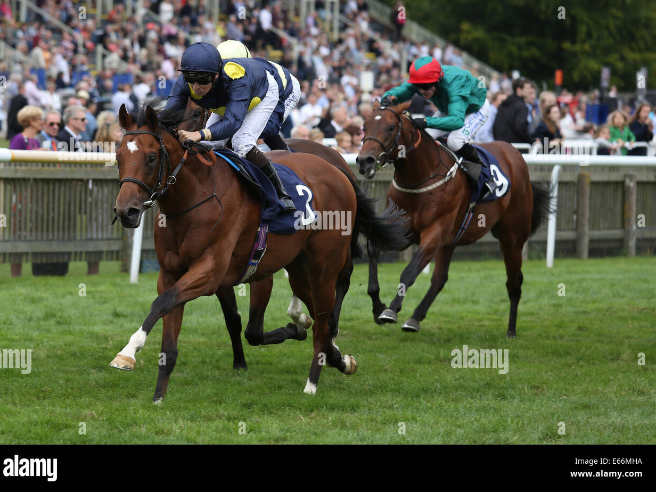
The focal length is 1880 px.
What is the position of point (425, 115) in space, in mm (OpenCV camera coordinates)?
(1444, -1932, 27817)

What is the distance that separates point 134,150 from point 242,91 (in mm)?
1309

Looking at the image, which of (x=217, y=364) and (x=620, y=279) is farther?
(x=620, y=279)

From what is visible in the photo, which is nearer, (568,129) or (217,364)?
(217,364)

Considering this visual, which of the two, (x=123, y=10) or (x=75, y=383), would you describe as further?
(x=123, y=10)

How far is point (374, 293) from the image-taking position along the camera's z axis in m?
14.7

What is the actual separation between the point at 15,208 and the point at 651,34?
5885cm

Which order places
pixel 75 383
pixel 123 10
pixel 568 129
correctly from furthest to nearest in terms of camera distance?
pixel 123 10
pixel 568 129
pixel 75 383

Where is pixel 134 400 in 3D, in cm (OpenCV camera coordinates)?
(-109, 87, 1060)

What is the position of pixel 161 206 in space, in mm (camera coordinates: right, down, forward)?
(-904, -213, 10216)

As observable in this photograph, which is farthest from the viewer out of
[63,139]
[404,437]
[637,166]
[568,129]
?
[568,129]

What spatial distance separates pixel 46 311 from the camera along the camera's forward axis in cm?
1578

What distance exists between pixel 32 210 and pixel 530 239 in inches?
346

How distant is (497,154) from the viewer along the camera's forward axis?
1680cm

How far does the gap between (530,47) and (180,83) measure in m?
61.1

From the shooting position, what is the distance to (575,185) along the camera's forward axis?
25.5 m

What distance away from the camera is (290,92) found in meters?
13.3

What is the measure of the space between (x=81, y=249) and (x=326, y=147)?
6.06 meters

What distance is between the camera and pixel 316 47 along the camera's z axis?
175ft

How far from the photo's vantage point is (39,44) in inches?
1536

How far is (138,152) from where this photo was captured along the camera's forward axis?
946cm

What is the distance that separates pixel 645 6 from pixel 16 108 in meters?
50.9

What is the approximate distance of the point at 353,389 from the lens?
11540 millimetres
